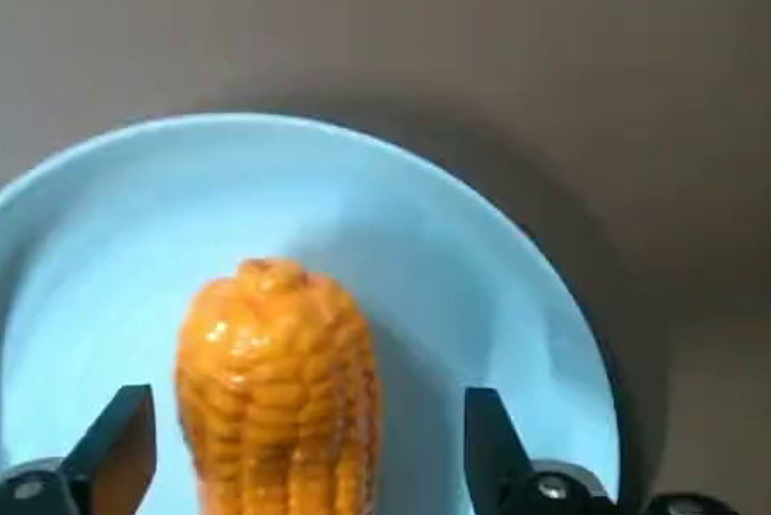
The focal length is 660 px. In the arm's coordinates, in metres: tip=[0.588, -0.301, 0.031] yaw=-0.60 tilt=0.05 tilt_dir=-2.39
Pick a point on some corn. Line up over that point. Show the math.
Corn: pixel (277, 411)
Going straight down, the gripper lands at: (313, 404)
Gap right in the image ≈ -0.005 m
Gap up in the image ≈ 0.010 m
Image right, in the arm's axes = (cos(yaw), sin(yaw)) = (cos(-0.60), sin(-0.60)) = (0.825, -0.565)
Image up, in the arm's axes = (-sin(yaw), cos(yaw)) = (0.565, 0.825)
Move = gap right * image right + gap up * image up = -0.005 * (0.825, -0.565) + 0.010 * (0.565, 0.825) = (0.002, 0.011) m
Target = tip + move = (0.588, -0.301) + (0.002, 0.011) = (0.590, -0.290) m
Length of the move = sqrt(0.002^2 + 0.011^2) = 0.011 m
Lined up already (within 0.02 m)? 0.011 < 0.02, so yes
